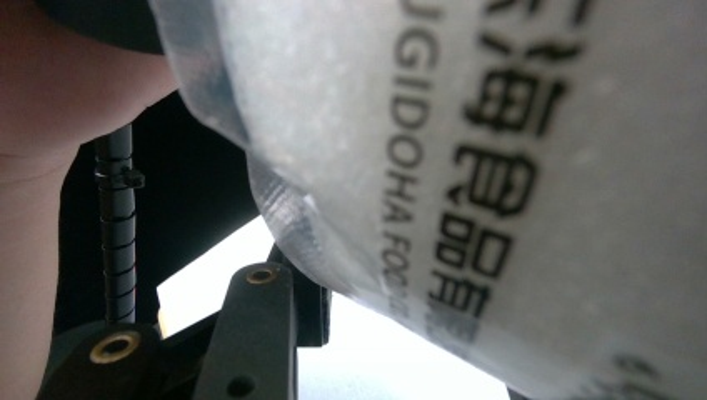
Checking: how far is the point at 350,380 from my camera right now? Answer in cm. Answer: I'd estimate 24.4 centimeters.
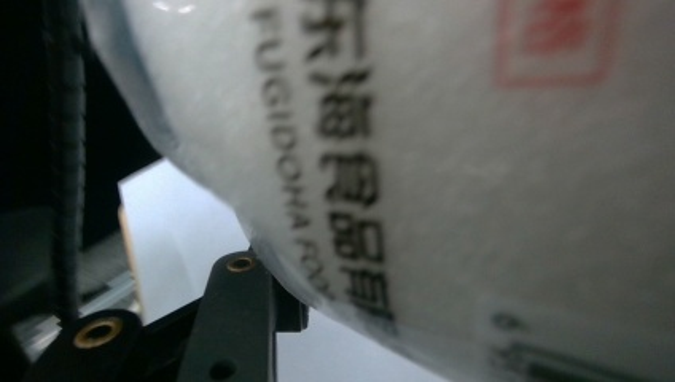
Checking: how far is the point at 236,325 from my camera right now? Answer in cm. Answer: I'd estimate 6.7 centimeters.
